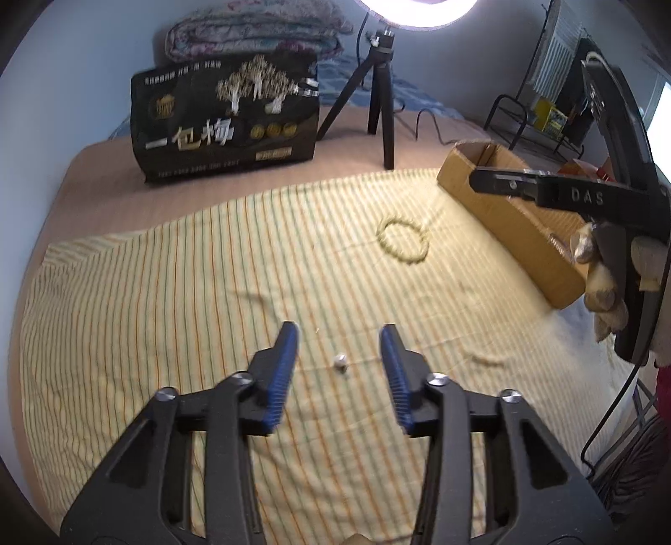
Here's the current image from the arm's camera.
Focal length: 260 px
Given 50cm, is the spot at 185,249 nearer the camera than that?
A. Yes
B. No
A.
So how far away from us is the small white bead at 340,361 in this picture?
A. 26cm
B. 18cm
B.
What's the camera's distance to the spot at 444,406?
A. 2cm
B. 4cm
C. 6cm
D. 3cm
C.
